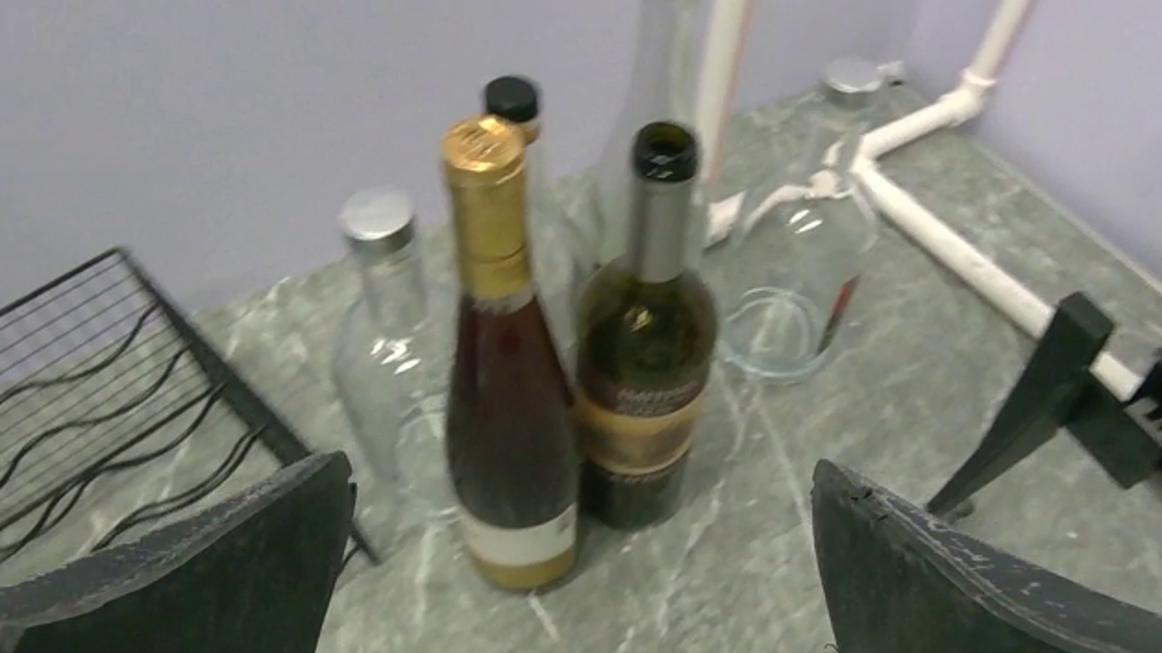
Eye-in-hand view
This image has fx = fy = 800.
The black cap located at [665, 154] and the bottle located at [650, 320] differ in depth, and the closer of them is the black cap.
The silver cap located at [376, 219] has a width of 0.03 m.
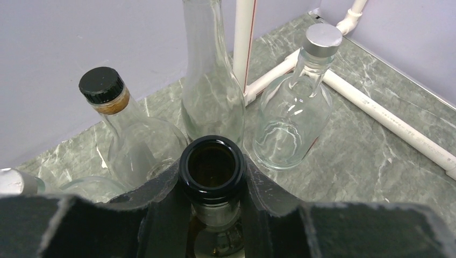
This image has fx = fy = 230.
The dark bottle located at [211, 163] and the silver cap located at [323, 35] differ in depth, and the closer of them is the dark bottle.
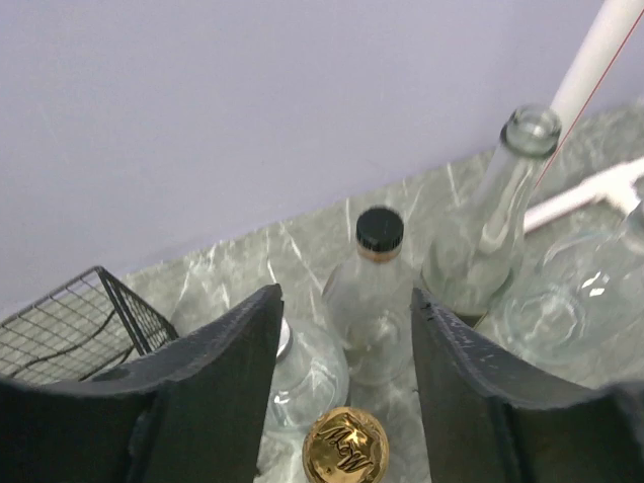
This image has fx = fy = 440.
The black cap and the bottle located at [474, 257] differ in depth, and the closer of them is the black cap.
